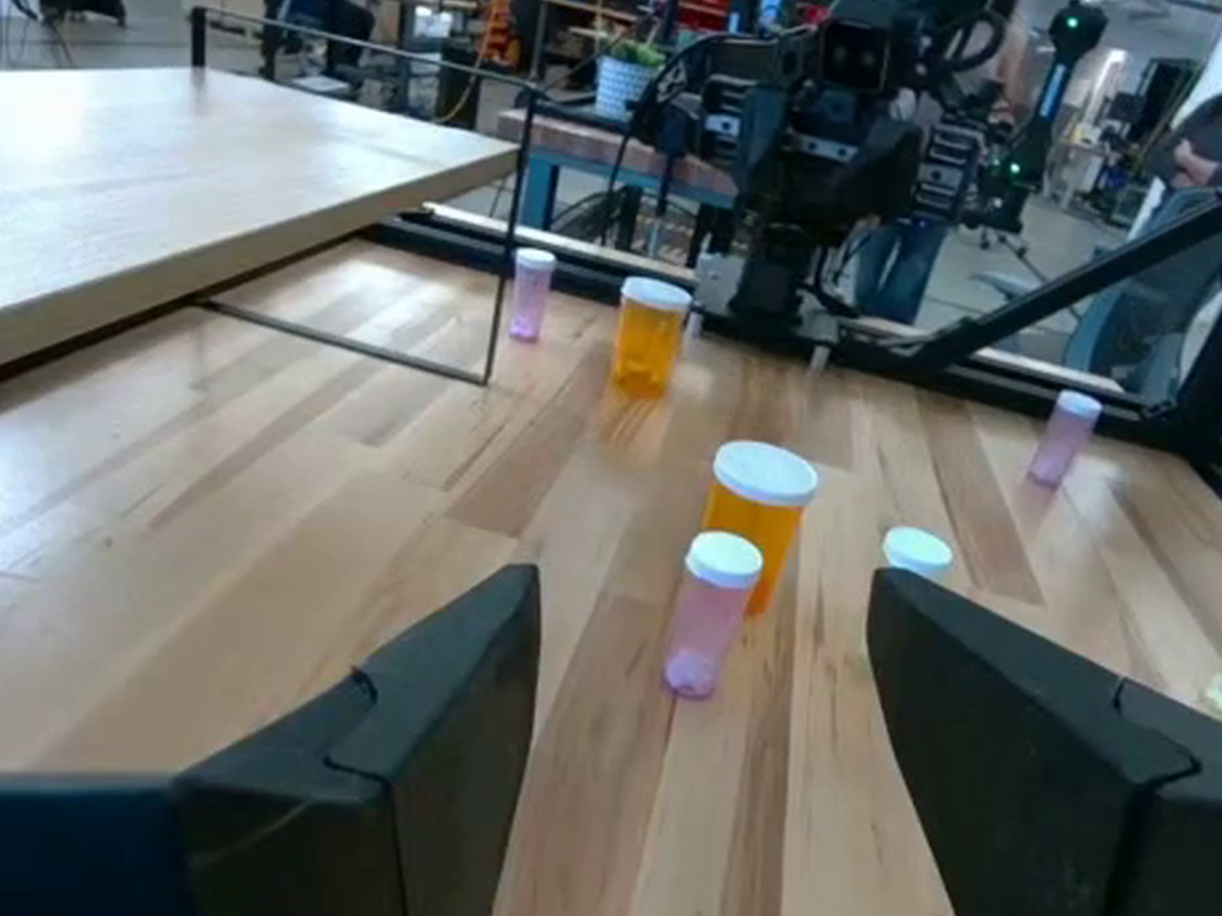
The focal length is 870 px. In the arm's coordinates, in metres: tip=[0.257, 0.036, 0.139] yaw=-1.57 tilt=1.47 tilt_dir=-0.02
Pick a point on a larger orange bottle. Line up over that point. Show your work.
Larger orange bottle: pixel (760, 520)
Spot straight below the gripper: below the image
Gap right in the image ~ 0.056 m
Gap up in the image ~ 0.210 m
Image right, in the arm's axes = (cos(yaw), sin(yaw)) = (cos(-1.57), sin(-1.57)) = (0.001, -1.000)
Image up, in the arm's axes = (-sin(yaw), cos(yaw)) = (1.000, 0.001)
Move = gap right * image right + gap up * image up = 0.056 * (0.001, -1.000) + 0.210 * (1.000, 0.001) = (0.210, -0.056) m
Target = tip + move = (0.257, 0.036) + (0.210, -0.056) = (0.467, -0.020) m
Length of the move = sqrt(0.210**2 + (-0.056)**2) = 0.217 m
Lined up before moving (within 0.02 m)? 0.217 >= 0.02, so no
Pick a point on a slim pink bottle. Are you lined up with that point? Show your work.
Slim pink bottle: pixel (714, 613)
Spot straight below the gripper: below the image
Gap right in the image ~ 0.039 m
Gap up in the image ~ 0.167 m
Image right, in the arm's axes = (cos(yaw), sin(yaw)) = (cos(-1.57), sin(-1.57)) = (0.001, -1.000)
Image up, in the arm's axes = (-sin(yaw), cos(yaw)) = (1.000, 0.001)
Move = gap right * image right + gap up * image up = 0.039 * (0.001, -1.000) + 0.167 * (1.000, 0.001) = (0.167, -0.039) m
Target = tip + move = (0.257, 0.036) + (0.167, -0.039) = (0.424, -0.003) m
Length of the move = sqrt(0.167**2 + (-0.039)**2) = 0.171 m
Lined up (within 0.02 m)? 0.171 >= 0.02, so no
